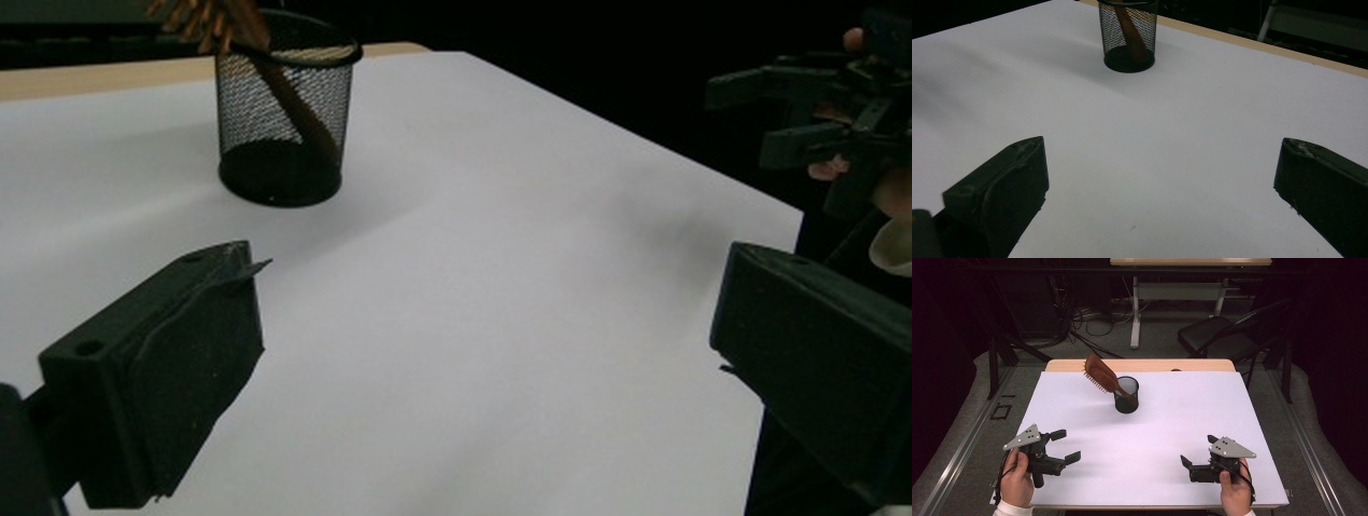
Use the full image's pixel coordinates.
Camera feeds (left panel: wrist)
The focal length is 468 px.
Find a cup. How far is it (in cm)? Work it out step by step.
Location: (241, 106)
Endpoints: (218, 98), (347, 120)
Apparent size = √((347 - 218)² + (120 - 98)²) = 131 px
Physical size ≈ 7.4 cm
Distance from the camera = focal length · physical size / apparent size = 468 · 7.4 / 131 = 26.4 cm
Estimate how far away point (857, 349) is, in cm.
6.5
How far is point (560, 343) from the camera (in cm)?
27.4
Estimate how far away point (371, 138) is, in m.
0.41
